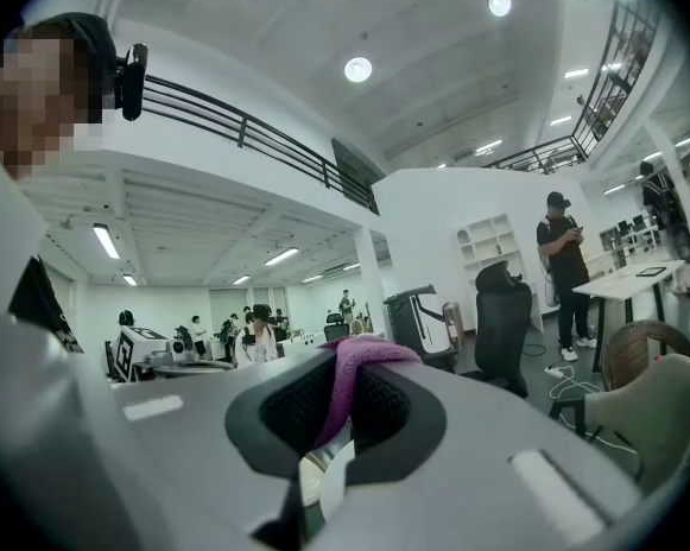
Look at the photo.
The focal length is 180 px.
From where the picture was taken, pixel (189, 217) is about 6.9ft away.
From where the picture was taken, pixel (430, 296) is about 7.6ft away.
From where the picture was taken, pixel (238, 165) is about 5.0ft away.
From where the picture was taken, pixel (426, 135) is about 15.8ft away.
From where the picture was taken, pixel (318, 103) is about 10.7ft away.
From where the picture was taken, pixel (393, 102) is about 11.7ft away.
